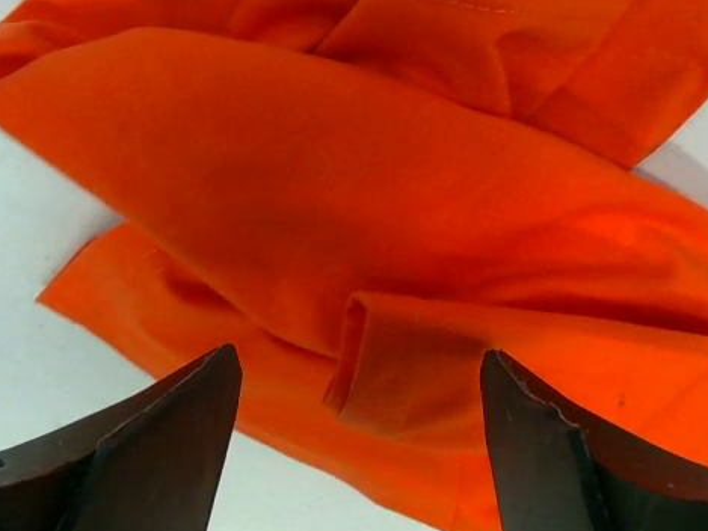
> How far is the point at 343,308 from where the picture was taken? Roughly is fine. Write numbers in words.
eighteen centimetres
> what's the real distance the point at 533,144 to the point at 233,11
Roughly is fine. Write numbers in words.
nine centimetres
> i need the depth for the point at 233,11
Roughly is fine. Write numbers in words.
eighteen centimetres
